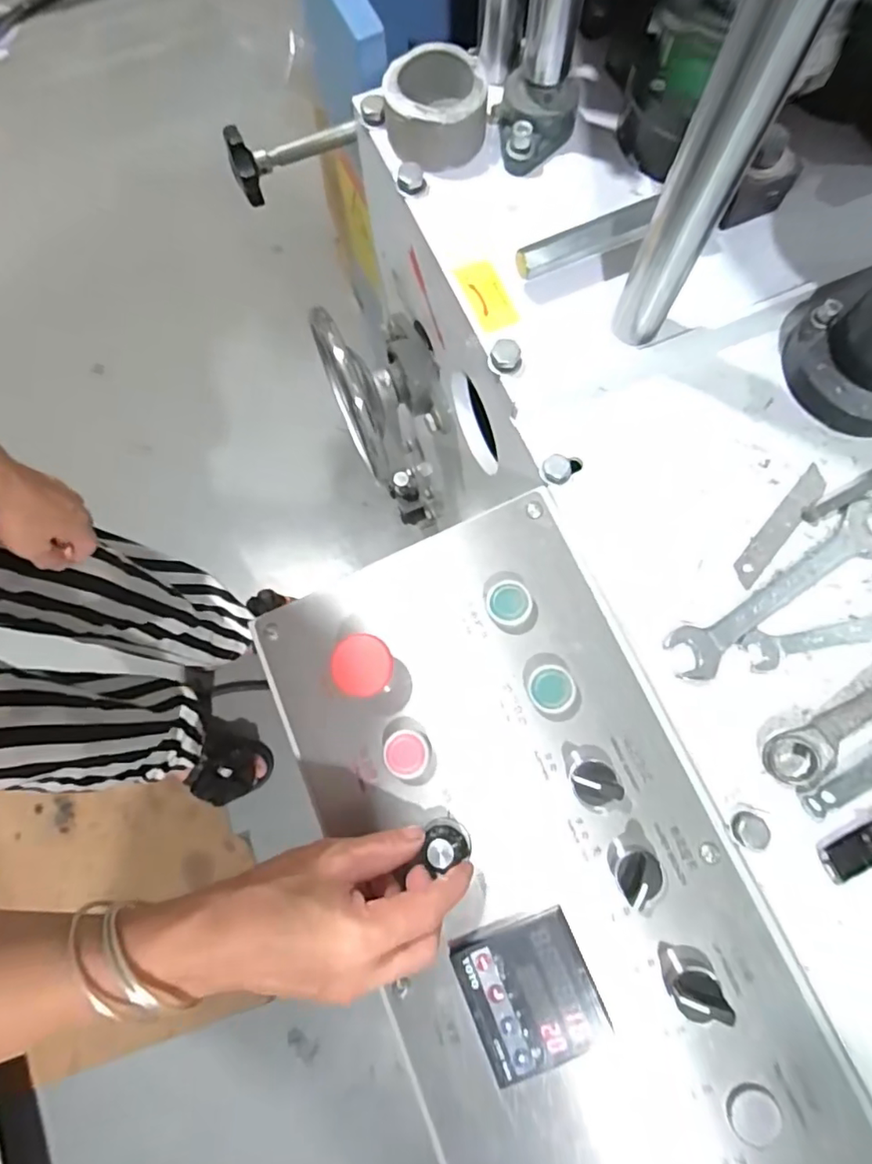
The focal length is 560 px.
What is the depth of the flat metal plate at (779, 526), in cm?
37.4
